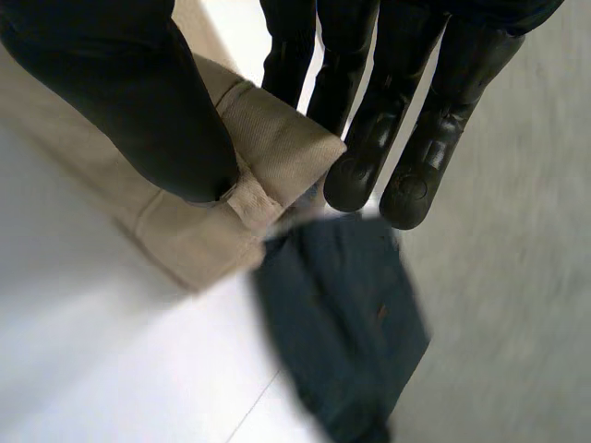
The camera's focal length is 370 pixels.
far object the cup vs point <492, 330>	cup not found
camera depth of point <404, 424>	81.5 centimetres
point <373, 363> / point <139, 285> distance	22.6 centimetres
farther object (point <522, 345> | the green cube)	no green cube in view
